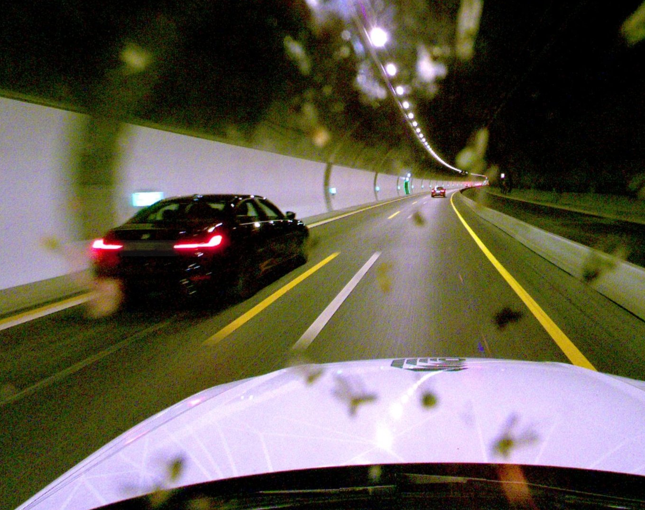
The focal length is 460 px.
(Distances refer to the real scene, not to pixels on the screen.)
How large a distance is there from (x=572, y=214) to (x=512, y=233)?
11.5 metres

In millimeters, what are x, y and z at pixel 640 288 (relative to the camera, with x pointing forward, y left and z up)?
(4669, -3572, -423)

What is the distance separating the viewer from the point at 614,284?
5.37 metres

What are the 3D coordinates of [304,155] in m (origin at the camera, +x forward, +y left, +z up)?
(23.80, 0.80, 4.99)

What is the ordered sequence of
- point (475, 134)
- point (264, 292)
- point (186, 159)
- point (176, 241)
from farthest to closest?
point (475, 134) > point (186, 159) > point (264, 292) > point (176, 241)

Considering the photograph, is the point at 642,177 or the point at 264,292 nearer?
the point at 264,292

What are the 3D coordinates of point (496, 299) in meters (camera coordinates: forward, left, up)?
(5.93, -2.32, -0.61)

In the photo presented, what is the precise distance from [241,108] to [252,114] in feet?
2.98

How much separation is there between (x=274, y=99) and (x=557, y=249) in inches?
469

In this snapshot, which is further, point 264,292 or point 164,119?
point 164,119

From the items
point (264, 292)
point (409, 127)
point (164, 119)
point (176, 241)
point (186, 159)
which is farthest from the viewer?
point (409, 127)

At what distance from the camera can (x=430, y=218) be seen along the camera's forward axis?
21078 mm

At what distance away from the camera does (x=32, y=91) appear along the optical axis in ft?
28.2

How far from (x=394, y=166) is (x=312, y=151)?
35.6m

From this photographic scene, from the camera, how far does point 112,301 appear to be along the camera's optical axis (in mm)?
5075

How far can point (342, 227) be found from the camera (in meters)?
18.2

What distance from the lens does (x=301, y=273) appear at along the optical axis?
8.52m

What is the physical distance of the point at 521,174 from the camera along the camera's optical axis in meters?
51.0

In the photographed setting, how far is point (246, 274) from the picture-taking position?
27.4 ft

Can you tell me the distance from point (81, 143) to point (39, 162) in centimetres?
106

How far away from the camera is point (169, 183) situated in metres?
13.2

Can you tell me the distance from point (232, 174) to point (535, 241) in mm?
10824

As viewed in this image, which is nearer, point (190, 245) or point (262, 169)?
point (190, 245)
